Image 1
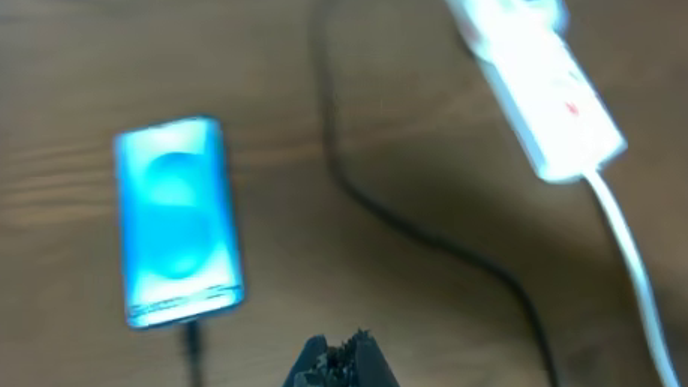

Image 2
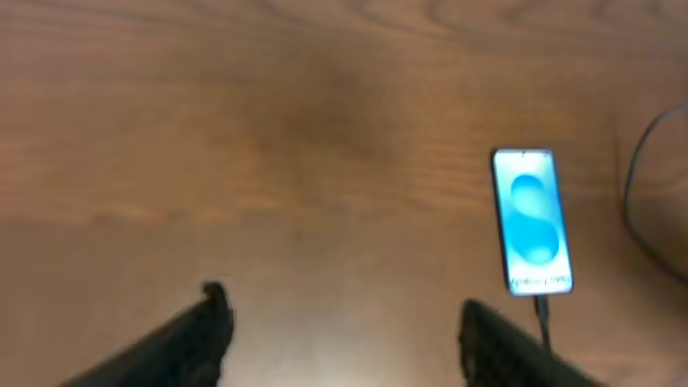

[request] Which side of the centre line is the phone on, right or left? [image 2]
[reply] right
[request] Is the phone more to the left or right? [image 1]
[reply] left
